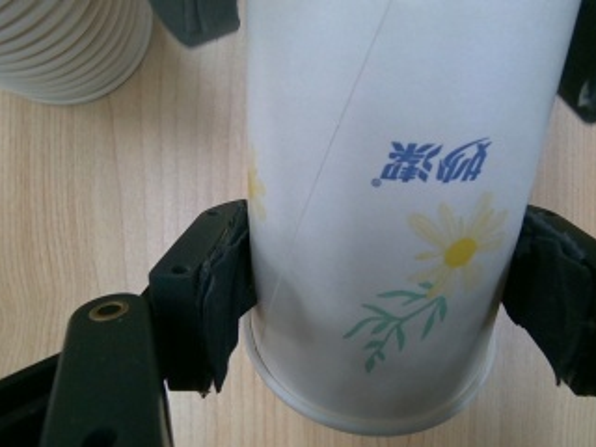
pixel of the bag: no bag in view
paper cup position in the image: (393, 187)
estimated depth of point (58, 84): 15.6 cm
